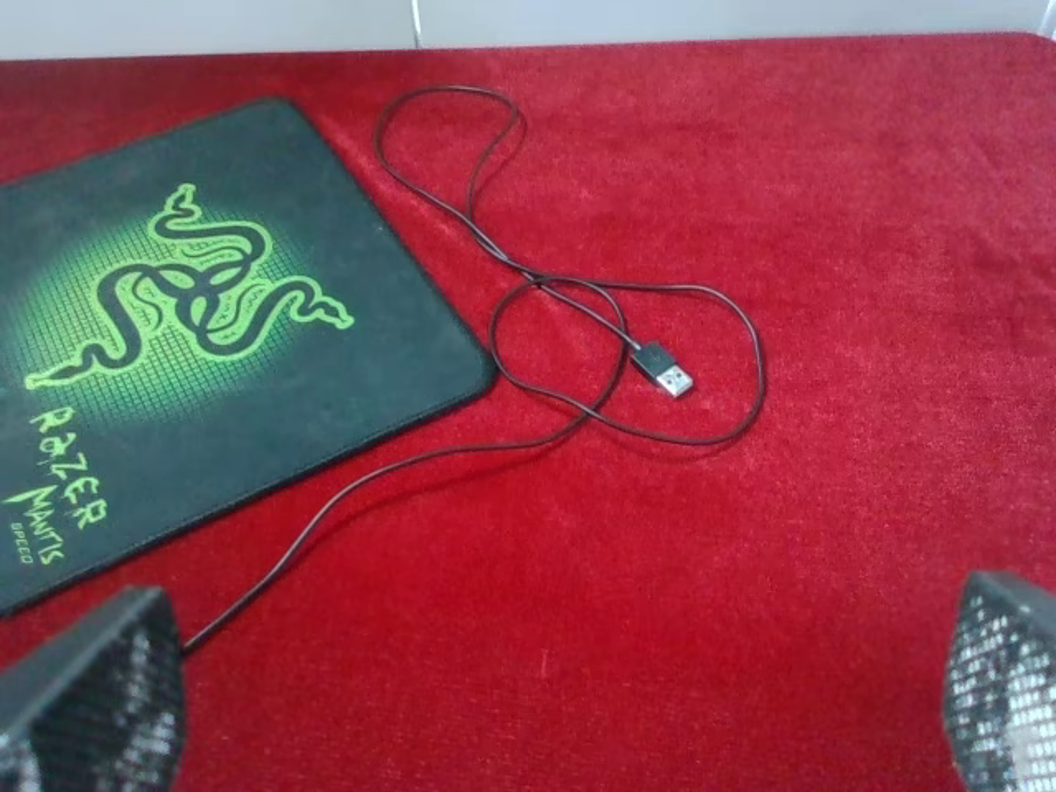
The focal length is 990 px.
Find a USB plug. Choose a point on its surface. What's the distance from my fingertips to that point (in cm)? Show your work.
Where the fingertips would meet: pixel (563, 657), depth ≈ 12.0 cm
USB plug: pixel (654, 362), depth ≈ 46.3 cm
Forward = object depth - fingertip depth = 46.3 - 12.0 = 34.3 cm
Right of the fingertips ≈ 5.6 cm
Down from the fingertips ≈ -4.9 cm
Distance = √(forward² + right² + down²) = √(34.3² + 5.6² + (-4.9)²) = 35.1 cm
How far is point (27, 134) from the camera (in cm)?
61.3
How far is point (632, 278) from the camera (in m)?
0.507
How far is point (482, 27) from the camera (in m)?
0.644
